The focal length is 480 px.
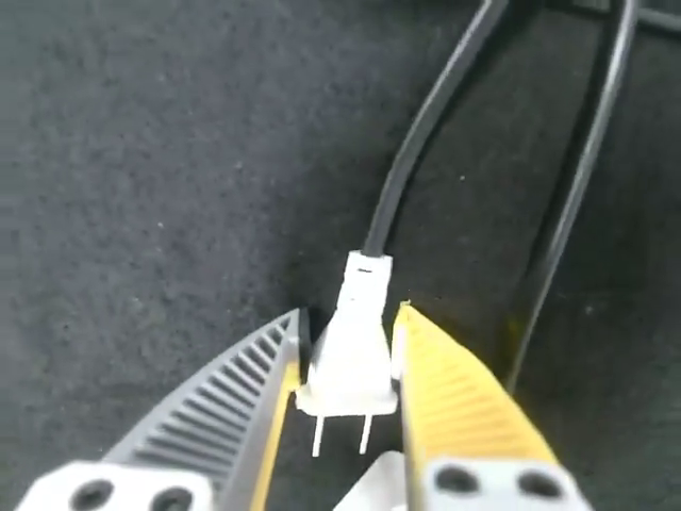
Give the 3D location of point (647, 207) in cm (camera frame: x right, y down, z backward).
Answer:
(6.8, -0.9, -10.4)

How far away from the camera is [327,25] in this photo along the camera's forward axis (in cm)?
8.9

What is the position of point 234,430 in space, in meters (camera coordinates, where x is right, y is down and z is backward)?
(-0.017, 0.032, -0.085)

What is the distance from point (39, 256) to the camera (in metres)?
0.11

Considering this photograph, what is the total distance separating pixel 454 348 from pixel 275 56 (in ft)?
0.23

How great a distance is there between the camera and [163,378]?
0.12m

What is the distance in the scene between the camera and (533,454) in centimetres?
7.9

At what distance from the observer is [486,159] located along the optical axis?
99 millimetres

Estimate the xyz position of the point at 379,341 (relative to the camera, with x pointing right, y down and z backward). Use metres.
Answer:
(0.011, 0.021, -0.109)

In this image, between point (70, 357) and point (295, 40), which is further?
point (70, 357)

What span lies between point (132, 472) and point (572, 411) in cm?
10.8

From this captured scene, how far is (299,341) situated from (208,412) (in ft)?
0.09

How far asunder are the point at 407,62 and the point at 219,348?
0.253 feet

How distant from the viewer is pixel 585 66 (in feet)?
0.30

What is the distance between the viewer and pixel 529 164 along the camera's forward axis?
9.9cm

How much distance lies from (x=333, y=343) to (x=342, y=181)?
0.119 ft

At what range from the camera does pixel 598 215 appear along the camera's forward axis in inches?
4.10

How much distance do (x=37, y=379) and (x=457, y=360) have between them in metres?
0.10

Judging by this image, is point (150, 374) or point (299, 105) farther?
point (150, 374)

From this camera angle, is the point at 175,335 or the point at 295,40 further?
the point at 175,335

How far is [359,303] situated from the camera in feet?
0.35
